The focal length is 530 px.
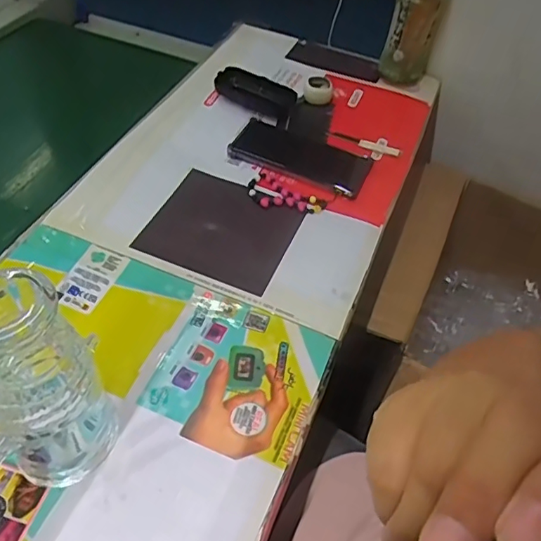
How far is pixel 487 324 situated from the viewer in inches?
35.29

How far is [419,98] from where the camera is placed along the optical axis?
77.5 cm

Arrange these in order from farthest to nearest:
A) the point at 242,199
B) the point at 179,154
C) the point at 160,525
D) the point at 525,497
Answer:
the point at 179,154, the point at 242,199, the point at 160,525, the point at 525,497

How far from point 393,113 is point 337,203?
0.193 m

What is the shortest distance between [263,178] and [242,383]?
0.264 metres

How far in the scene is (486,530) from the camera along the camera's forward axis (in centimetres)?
13.9

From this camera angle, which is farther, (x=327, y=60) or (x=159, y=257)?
(x=327, y=60)

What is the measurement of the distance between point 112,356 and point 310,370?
0.570 ft

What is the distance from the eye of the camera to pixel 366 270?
0.544 m

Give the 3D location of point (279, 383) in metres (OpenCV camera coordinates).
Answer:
(0.008, 0.098, 0.458)

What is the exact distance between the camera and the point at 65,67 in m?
0.849

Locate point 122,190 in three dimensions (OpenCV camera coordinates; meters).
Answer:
(-0.168, -0.092, 0.603)

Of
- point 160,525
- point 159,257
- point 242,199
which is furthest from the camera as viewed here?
point 242,199

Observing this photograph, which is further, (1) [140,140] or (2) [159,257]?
(1) [140,140]

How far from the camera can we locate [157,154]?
2.152ft

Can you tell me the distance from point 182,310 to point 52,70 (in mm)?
551

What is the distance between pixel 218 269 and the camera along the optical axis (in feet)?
1.729

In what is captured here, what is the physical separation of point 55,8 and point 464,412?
1007 millimetres

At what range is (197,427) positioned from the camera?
0.426 meters

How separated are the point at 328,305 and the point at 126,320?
19.1cm

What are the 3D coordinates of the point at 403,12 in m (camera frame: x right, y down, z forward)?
(0.176, -0.341, 0.699)

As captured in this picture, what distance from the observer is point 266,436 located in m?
0.427

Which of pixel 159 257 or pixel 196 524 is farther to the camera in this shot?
pixel 159 257
